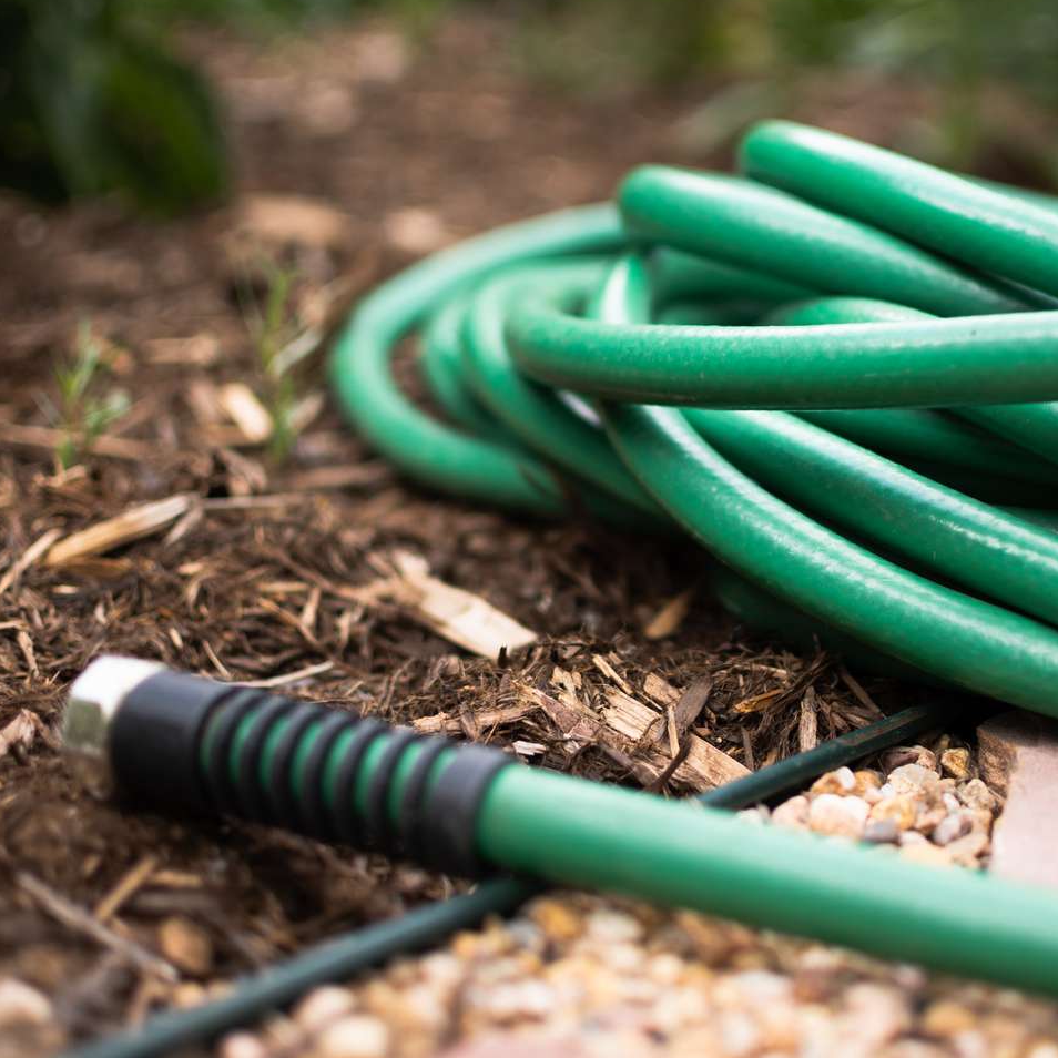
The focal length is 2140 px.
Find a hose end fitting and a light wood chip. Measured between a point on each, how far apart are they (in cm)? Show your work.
Hose end fitting: pixel (99, 715), depth ≈ 49.1 cm
Light wood chip: pixel (450, 609), depth ≈ 63.0 cm
Difference across the image ≈ 6.5 cm
Depth difference = 63.0 − 49.1 = 13.9 cm
Distance = √(difference across the image² + depth difference²) = √(6.5² + 13.9²) = 15.3 cm
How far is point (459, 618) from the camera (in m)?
0.63
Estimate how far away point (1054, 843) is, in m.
0.50
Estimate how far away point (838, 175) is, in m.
0.60
